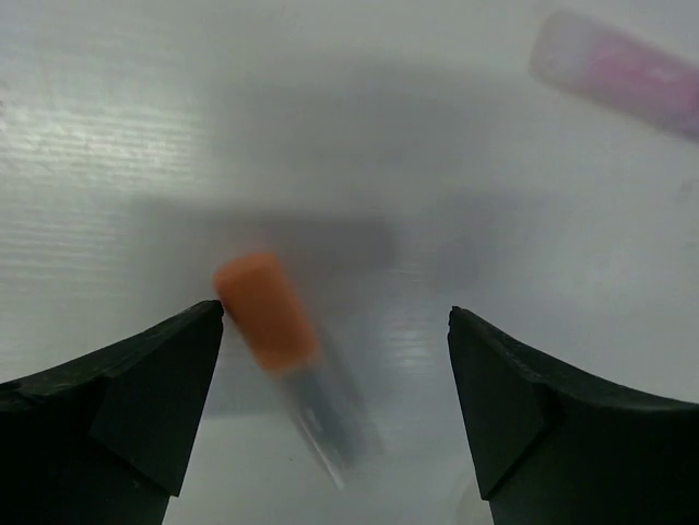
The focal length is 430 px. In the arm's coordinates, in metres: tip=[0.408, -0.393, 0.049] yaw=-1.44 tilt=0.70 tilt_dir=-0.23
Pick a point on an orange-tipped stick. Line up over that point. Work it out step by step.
Orange-tipped stick: at (253, 287)
Where the gripper would land: (317, 295)
Error right in the picture: about -0.025 m
Error up in the picture: about 0.009 m
Picture right, in the arm's axes = (cos(yaw), sin(yaw)) = (cos(-1.44), sin(-1.44)) = (0.130, -0.991)
Picture up, in the arm's axes = (-sin(yaw), cos(yaw)) = (0.991, 0.130)
Move = error right * picture right + error up * picture up = -0.025 * (0.130, -0.991) + 0.009 * (0.991, 0.130) = (0.006, 0.026) m
Target = tip + move = (0.408, -0.393) + (0.006, 0.026) = (0.414, -0.367) m
Distance to move = sqrt(0.006^2 + 0.026^2) = 0.027 m
Lined up before the move (within 0.02 m)? 0.027 >= 0.02, so no
